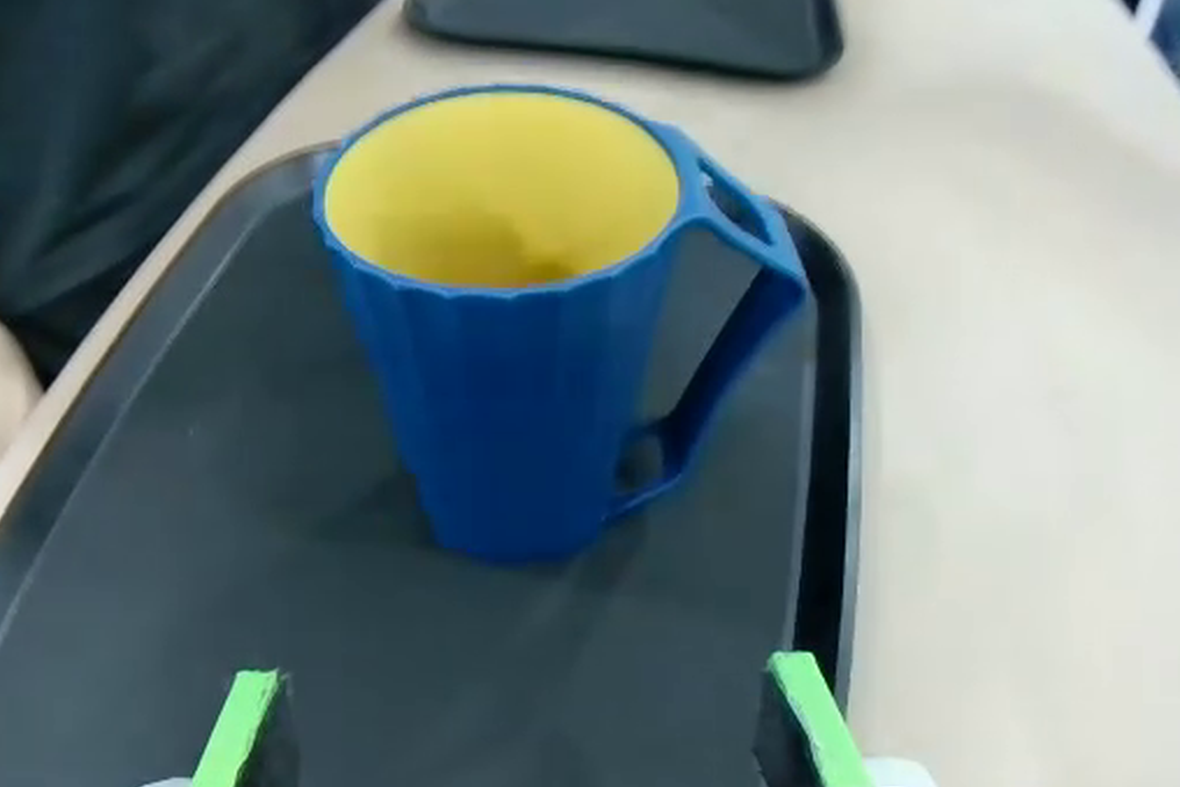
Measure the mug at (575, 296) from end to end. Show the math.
Actual size ≈ 10.3 cm
Edge pixels: (374, 370), (782, 222)
Size in pixels = √((782 - 374)² + (370 - 222)²) = 434 px
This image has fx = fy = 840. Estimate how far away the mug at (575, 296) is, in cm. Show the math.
Depth = focal length · actual size / size in pixels = 840 · 10.3 / 434 = 19.9 cm
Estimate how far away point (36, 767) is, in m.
0.20
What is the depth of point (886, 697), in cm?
21.9
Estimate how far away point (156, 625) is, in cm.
23.3
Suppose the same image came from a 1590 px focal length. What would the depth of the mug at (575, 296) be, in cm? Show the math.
Depth = focal length · actual size / size in pixels = 1590 · 10.3 / 434 = 37.7 cm
